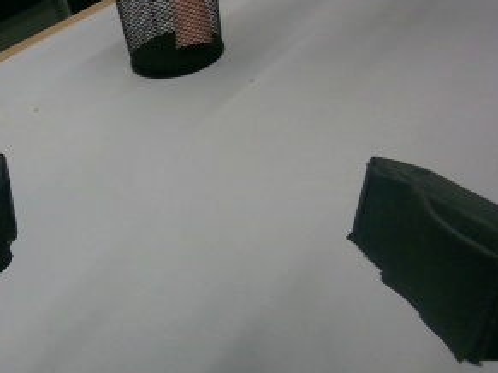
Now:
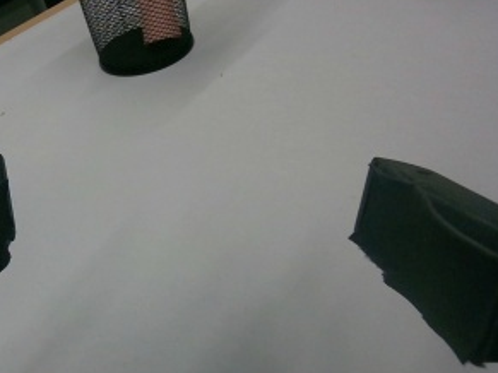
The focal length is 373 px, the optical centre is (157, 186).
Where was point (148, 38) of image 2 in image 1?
[181, 42]
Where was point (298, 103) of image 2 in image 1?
[331, 111]
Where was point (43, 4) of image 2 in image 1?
[68, 9]
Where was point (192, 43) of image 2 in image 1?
[223, 49]
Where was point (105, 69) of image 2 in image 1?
[136, 71]
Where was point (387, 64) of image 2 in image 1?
[423, 75]
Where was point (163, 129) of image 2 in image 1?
[194, 131]
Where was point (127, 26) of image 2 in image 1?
[161, 30]
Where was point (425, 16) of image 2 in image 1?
[462, 29]
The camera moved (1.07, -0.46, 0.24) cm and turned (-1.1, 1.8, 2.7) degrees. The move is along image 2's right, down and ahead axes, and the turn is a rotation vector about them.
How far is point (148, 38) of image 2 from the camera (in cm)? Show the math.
Same point in image 1: (181, 42)
Lens distortion: small
With the camera's turn undone = (181, 42) rotated by (1.1, -1.8, -2.7) degrees = (162, 33)
Shift in x = 162 − 148 = 14 px
Pixels from centre = 162 − 157 = 5 px
Depth = (focal length × move right − pixels from centre × move ahead) ÷ shift = (373 × 1.07 − 5 × 0.24) ÷ 14 = (399.11 − 1.2) ÷ 14 = 397.91 ÷ 14 = 28.4 cm
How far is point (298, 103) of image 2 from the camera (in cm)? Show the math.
Same point in image 1: (331, 111)
Lens distortion: small
With the camera's turn undone = (331, 111) rotated by (1.1, -1.8, -2.7) degrees = (314, 97)
Shift in x = 314 − 298 = 16 px
Pixels from centre = 314 − 157 = 157 px
Depth = (focal length × move right − pixels from centre × move ahead) ÷ shift = (373 × 1.07 − 157 × 0.24) ÷ 16 = (399.11 − 37.68) ÷ 16 = 361.43 ÷ 16 = 22.6 cm
